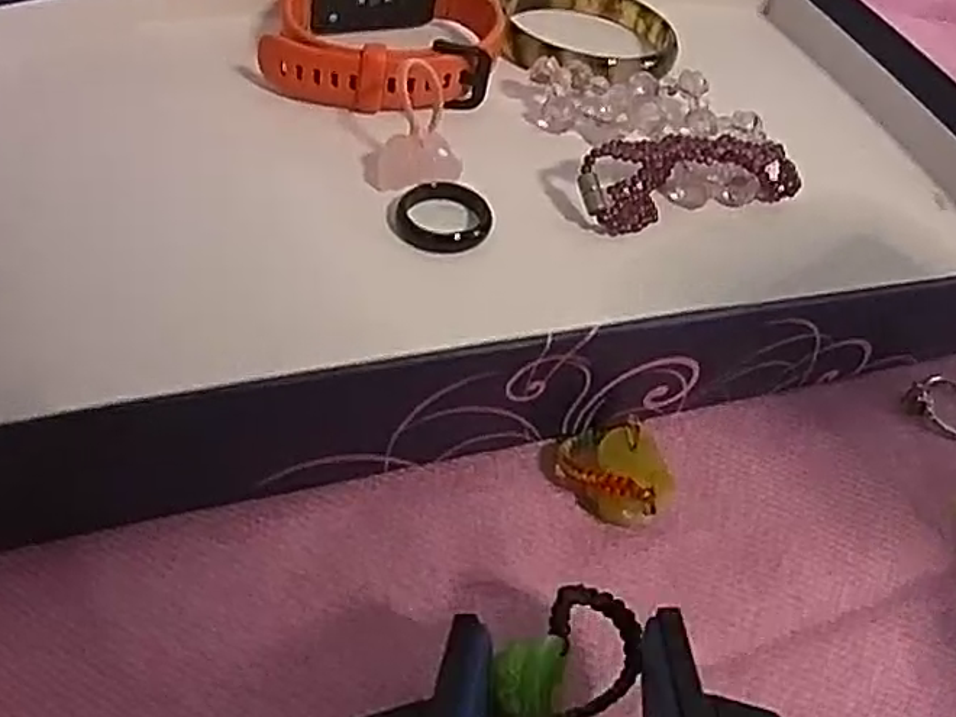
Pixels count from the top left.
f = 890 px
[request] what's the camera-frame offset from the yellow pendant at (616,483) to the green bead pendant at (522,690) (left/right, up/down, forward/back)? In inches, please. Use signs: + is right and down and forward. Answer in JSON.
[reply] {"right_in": -0.6, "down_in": 1.0, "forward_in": -1.5}
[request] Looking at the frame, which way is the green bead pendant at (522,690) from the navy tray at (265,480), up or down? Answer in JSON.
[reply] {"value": "down"}
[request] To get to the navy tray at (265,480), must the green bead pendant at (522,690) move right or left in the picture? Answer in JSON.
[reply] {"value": "left"}
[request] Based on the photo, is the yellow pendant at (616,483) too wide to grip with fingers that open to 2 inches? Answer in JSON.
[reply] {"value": false}
